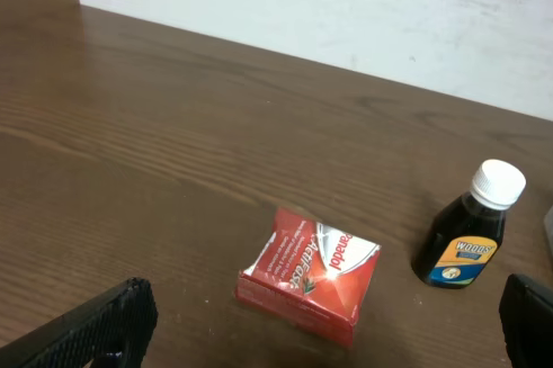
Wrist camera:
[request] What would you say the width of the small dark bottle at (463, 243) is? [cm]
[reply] around 4.5 cm
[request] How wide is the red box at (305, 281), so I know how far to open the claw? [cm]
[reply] around 7.5 cm
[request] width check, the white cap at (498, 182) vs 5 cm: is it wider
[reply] nope
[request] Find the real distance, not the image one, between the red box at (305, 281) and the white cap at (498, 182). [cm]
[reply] around 14.0 cm
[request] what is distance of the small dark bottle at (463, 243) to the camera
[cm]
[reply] around 26.2 cm
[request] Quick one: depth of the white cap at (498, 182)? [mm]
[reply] around 233 mm
